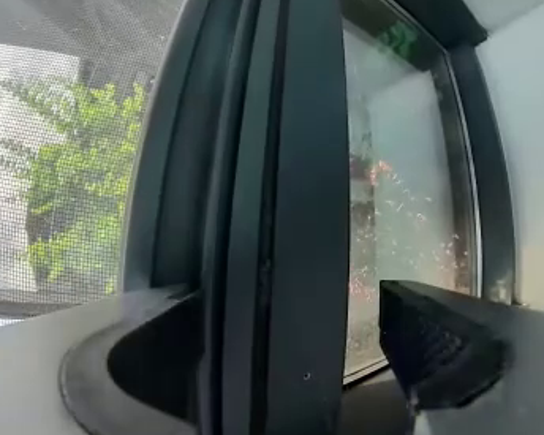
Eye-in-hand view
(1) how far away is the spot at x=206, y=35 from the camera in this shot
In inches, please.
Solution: 4.8 inches from the camera.
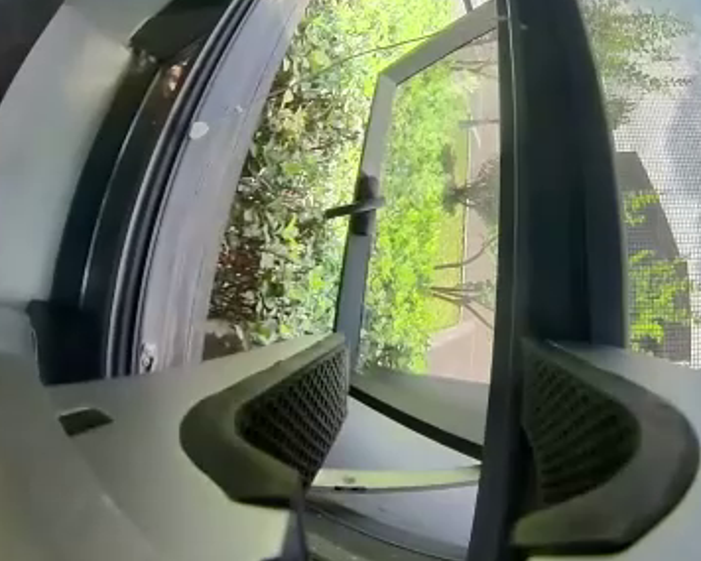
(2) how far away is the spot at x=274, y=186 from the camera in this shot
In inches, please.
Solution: 22.8 inches from the camera.
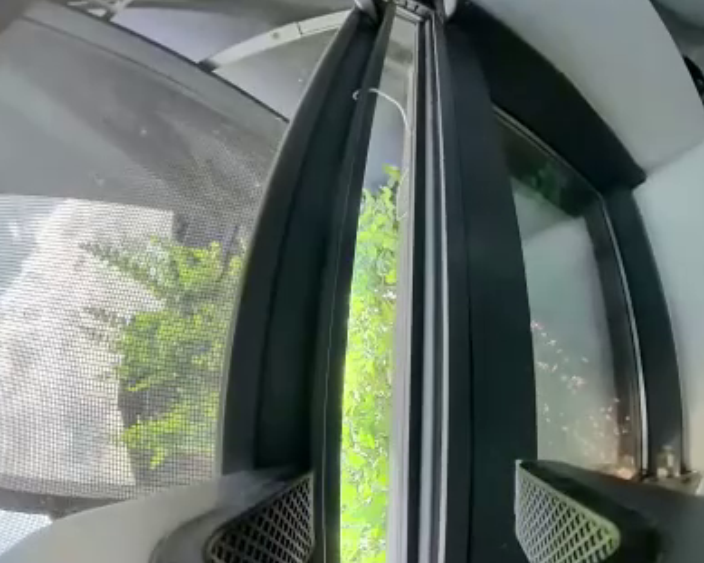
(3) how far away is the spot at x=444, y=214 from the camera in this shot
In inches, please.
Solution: 6.2 inches from the camera.
